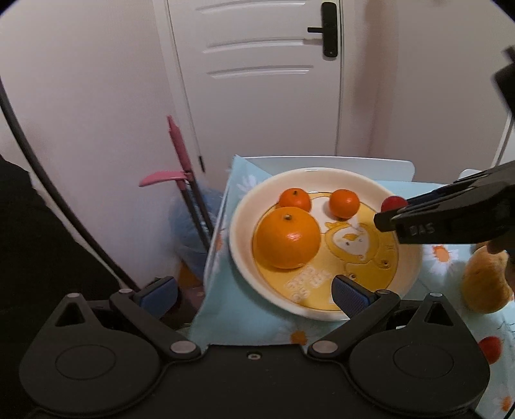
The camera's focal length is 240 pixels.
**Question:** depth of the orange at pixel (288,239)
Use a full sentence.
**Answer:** The distance from the camera to the orange at pixel (288,239) is 20.4 cm.

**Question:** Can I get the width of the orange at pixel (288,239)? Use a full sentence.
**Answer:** A gripper closing on the orange at pixel (288,239) needs an opening of about 6.0 cm.

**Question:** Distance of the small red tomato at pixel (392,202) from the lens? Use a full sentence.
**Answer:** The small red tomato at pixel (392,202) is at a depth of 19.9 cm.

